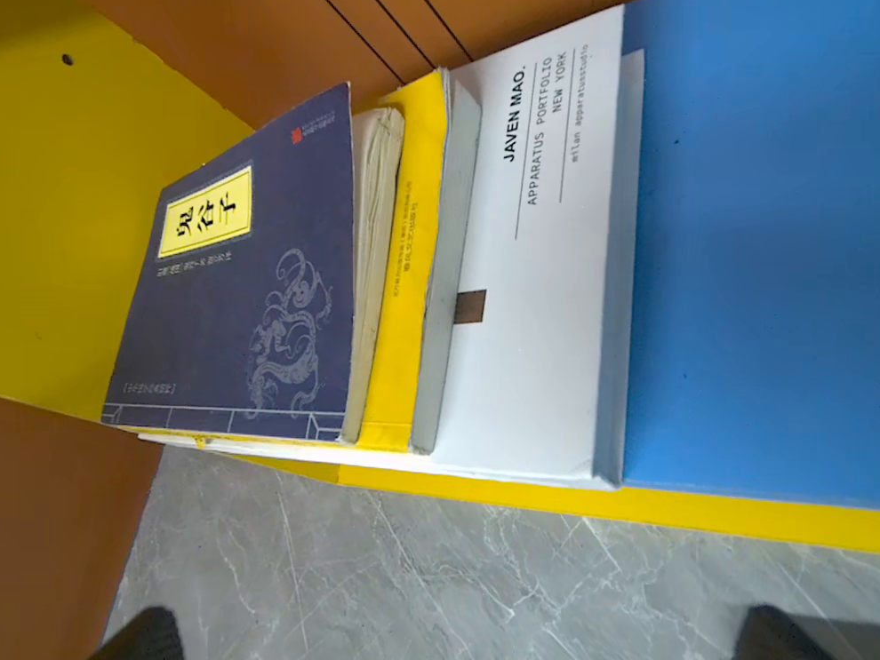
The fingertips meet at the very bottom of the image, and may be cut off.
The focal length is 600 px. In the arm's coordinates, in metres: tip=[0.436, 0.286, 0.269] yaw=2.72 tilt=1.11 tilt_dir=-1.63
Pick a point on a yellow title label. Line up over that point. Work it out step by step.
Yellow title label: at (212, 213)
Spot straight below the gripper: (669, 649)
Offset right in the picture ≈ -0.180 m
Offset up in the picture ≈ 0.187 m
Picture right, in the arm's axes = (cos(yaw), sin(yaw)) = (cos(2.72), sin(2.72)) = (-0.912, 0.409)
Picture up, in the arm's axes = (-sin(yaw), cos(yaw)) = (-0.409, -0.912)
Move = offset right × picture right + offset up × picture up = -0.180 × (-0.912, 0.409) + 0.187 × (-0.409, -0.912) = (0.088, -0.244) m
Goal = tip + move = (0.436, 0.286) + (0.088, -0.244) = (0.524, 0.042) m
Length of the move = √(0.088² + (-0.244)²) = 0.259 m
Lined up to begin with (within 0.02 m)? 0.259 ≥ 0.02, so no
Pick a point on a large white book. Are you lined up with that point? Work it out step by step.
Large white book: at (538, 361)
Spot straight below the gripper: (669, 649)
Offset right in the picture ≈ -0.020 m
Offset up in the picture ≈ 0.080 m
Picture right, in the arm's axes = (cos(yaw), sin(yaw)) = (cos(2.72), sin(2.72)) = (-0.912, 0.409)
Picture up, in the arm's axes = (-sin(yaw), cos(yaw)) = (-0.409, -0.912)
Move = offset right × picture right + offset up × picture up = -0.020 × (-0.912, 0.409) + 0.080 × (-0.409, -0.912) = (-0.014, -0.081) m
Goal = tip + move = (0.436, 0.286) + (-0.014, -0.081) = (0.422, 0.205) m
Length of the move = √((-0.014)² + (-0.081)²) = 0.082 m
Lined up (within 0.02 m)? 0.082 ≥ 0.02, so no
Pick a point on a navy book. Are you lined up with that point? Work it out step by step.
Navy book: at (236, 343)
Spot straight below the gripper: (669, 649)
Offset right in the picture ≈ -0.156 m
Offset up in the picture ≈ 0.114 m
Picture right, in the arm's axes = (cos(yaw), sin(yaw)) = (cos(2.72), sin(2.72)) = (-0.912, 0.409)
Picture up, in the arm's axes = (-sin(yaw), cos(yaw)) = (-0.409, -0.912)
Move = offset right × picture right + offset up × picture up = -0.156 × (-0.912, 0.409) + 0.114 × (-0.409, -0.912) = (0.096, -0.168) m
Goal = tip + move = (0.436, 0.286) + (0.096, -0.168) = (0.532, 0.118) m
Length of the move = √(0.096² + (-0.168)²) = 0.193 m
Lined up (within 0.02 m)? 0.193 ≥ 0.02, so no
